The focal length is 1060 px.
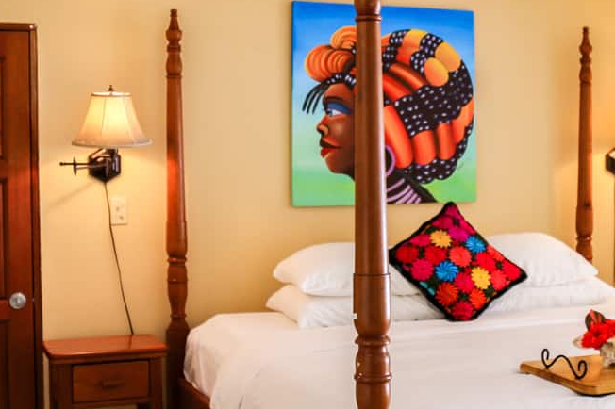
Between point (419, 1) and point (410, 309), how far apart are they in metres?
1.48

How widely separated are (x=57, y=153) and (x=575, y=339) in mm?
2181

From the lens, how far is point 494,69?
4.98 meters

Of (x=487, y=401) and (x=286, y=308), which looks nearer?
(x=487, y=401)

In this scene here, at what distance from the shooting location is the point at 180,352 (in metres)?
4.40

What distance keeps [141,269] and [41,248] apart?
1.32 ft

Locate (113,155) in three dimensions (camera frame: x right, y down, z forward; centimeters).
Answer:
(-77, -20, 437)

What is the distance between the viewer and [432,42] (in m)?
4.83

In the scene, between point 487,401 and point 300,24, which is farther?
point 300,24

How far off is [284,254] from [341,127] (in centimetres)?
61

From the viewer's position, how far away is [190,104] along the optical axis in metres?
4.50

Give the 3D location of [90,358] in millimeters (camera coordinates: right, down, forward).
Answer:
(-789, 563, 4005)

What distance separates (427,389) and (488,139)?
221 centimetres

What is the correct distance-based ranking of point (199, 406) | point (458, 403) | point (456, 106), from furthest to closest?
1. point (456, 106)
2. point (199, 406)
3. point (458, 403)

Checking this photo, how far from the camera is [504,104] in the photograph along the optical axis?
5.00m

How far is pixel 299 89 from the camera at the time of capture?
4.63m

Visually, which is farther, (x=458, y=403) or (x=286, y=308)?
(x=286, y=308)

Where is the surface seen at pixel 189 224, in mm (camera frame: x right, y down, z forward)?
(-489, 83, 4523)

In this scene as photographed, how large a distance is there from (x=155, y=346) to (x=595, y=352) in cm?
165

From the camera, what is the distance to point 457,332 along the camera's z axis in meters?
3.98

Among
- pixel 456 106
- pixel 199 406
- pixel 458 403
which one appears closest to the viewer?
pixel 458 403

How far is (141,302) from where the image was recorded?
4476mm

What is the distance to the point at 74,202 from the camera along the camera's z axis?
4.38 metres
